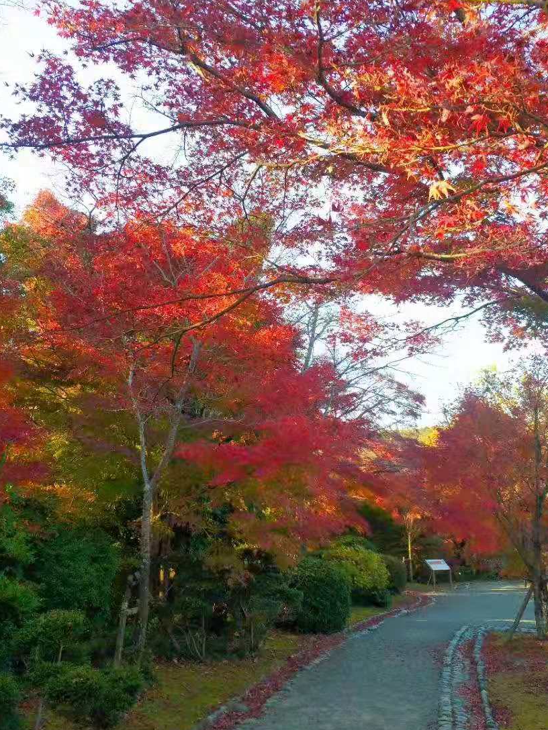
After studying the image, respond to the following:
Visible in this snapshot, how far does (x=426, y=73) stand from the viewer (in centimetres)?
522

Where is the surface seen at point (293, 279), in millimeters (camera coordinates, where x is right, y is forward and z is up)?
(158, 5402, 682)

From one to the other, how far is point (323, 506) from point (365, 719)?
700cm

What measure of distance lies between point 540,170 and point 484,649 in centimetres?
1075

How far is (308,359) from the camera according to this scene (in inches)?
748

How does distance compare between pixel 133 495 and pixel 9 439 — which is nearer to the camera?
pixel 9 439

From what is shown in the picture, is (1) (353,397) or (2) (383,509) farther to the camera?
(2) (383,509)

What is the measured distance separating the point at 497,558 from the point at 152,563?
25.3 metres

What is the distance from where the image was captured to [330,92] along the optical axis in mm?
5175

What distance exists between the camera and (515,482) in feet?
45.4

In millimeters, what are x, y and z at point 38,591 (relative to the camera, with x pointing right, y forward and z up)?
(-2862, 8585, -2751)

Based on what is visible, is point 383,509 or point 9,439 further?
point 383,509

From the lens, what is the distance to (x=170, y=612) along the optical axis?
11.7m

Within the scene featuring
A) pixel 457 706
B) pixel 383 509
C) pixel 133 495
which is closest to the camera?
pixel 457 706

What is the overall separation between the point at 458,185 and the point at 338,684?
25.3 feet

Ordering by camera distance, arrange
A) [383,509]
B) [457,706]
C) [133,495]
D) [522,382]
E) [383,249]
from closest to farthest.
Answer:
[383,249] → [457,706] → [133,495] → [522,382] → [383,509]

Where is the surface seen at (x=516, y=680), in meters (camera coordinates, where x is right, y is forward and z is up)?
(3.64, 10.43, -4.73)

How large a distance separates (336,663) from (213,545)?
312cm

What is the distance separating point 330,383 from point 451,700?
7.48 meters

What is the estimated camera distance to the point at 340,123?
18.4 ft

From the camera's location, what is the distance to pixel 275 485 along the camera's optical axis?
10.9 metres

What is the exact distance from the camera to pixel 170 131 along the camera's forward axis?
578 cm

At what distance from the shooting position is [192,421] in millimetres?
10986
